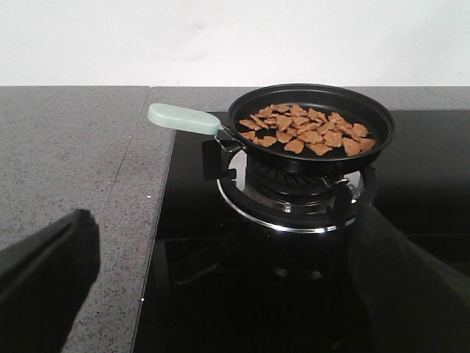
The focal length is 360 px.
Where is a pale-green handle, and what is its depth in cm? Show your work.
Position in the image: (165, 115)
Endpoints: (148, 112), (219, 126)
Span in the image = √((219 - 148)² + (126 - 112)²) = 72 px
Actual span ≈ 6.2 cm
Depth = focal length × actual span / span in the image = 360 × 6.2 / 72 = 31.0 cm
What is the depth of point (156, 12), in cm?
57.1
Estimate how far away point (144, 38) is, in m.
0.594
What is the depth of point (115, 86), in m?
0.640
